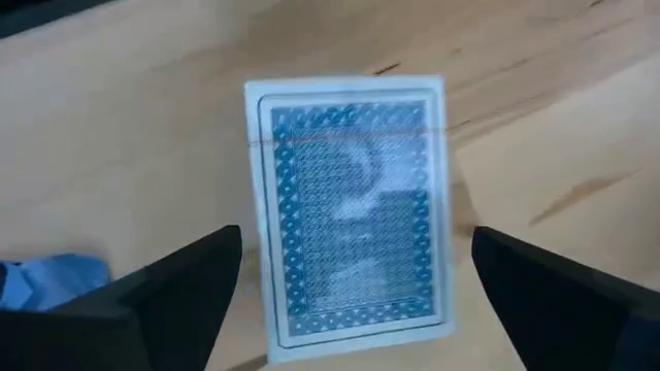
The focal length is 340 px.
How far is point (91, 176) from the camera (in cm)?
10.4
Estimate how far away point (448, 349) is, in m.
0.132
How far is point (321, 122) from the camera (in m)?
0.101
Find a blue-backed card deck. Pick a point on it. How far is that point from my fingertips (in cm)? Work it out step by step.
Where the fingertips would meet: pixel (362, 243), depth ≈ 10.9 cm
Blue-backed card deck: pixel (347, 132), depth ≈ 10.3 cm
Ahead = object depth - fingertip depth = 10.3 - 10.9 = -0.6 cm
Right of the fingertips ≈ -0.5 cm
Down from the fingertips ≈ -3.5 cm
Total distance = sqrt(ahead^2 + right^2 + down^2) = sqrt((-0.6)^2 + (-0.5)^2 + (-3.5)^2) = 3.6 cm
